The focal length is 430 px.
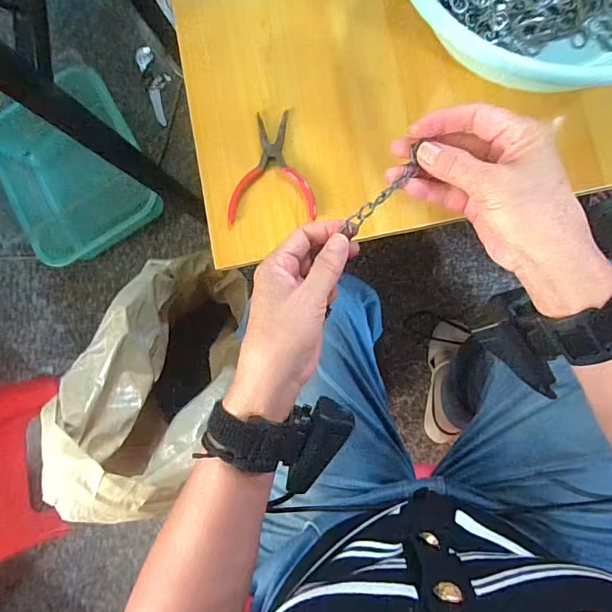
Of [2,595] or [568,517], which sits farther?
[2,595]

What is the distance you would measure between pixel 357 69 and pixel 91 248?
688 mm

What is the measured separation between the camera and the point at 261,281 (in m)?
0.301

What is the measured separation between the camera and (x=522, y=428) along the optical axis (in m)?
0.425

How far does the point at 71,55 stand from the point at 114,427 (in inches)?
31.93

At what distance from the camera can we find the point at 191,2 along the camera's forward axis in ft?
1.471

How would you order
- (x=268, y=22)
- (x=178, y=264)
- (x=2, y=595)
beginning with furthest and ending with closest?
(x=2, y=595) → (x=178, y=264) → (x=268, y=22)

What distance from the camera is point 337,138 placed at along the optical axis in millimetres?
426

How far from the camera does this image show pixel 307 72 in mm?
434

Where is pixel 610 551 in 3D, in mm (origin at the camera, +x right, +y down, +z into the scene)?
(282, 227, 395)

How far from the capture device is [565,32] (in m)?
0.395

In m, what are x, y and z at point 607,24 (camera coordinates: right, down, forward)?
(0.277, -0.258, 0.392)

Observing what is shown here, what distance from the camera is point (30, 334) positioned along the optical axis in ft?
3.281

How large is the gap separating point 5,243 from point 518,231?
1.134 m

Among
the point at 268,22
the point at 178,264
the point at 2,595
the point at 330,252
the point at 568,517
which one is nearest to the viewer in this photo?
the point at 330,252

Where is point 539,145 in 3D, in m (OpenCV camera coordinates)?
(0.143, -0.098, 0.261)

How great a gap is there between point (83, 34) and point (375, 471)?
3.832ft

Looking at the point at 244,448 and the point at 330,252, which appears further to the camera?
the point at 330,252

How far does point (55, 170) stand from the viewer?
103.2 cm

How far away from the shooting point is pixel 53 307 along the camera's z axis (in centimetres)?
100.2

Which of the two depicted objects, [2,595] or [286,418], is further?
[2,595]

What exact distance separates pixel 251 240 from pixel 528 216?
10.14 inches

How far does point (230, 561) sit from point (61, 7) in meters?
1.325
